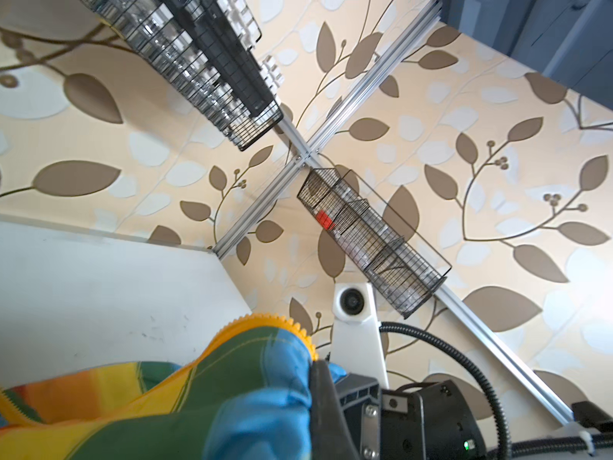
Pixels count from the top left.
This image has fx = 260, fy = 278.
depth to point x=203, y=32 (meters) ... 0.270
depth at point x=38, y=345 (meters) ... 0.310
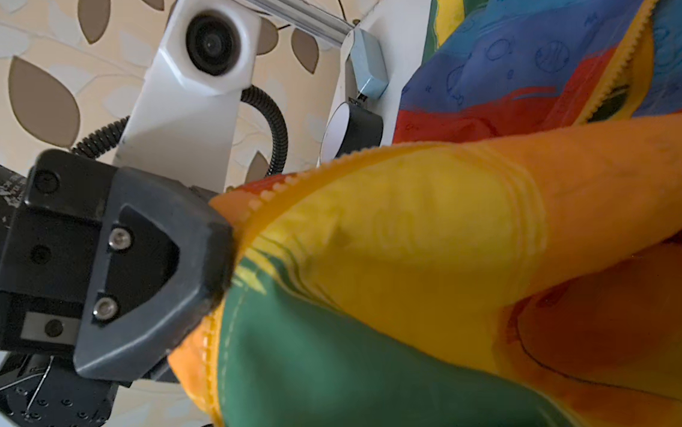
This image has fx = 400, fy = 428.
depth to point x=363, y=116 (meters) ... 0.536
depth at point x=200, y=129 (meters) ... 0.163
